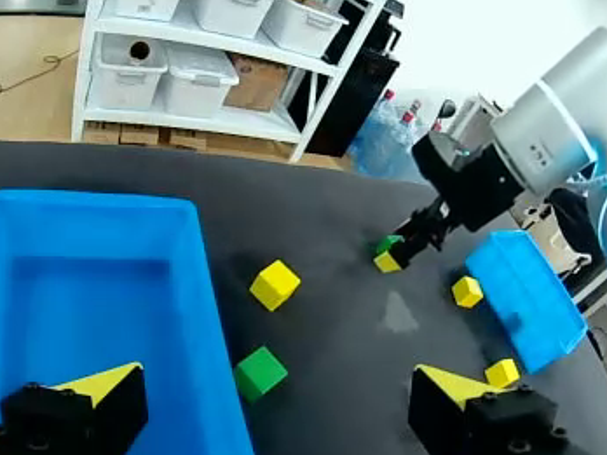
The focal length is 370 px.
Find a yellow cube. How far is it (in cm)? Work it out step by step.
Location: (278, 281)
Edges: (259, 300), (291, 268)
Size in pixels = sqrt((291 - 259)^2 + (300 - 268)^2) = 45 px
Real size ≈ 4.2 cm
Distance from the camera = focal length * real size / size in pixels = 370 * 4.2 / 45 = 34.5 cm
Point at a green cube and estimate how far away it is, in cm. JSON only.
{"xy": [257, 372], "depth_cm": 26.8}
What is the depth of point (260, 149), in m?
1.866
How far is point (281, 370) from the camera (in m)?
0.279
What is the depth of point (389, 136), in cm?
187.2
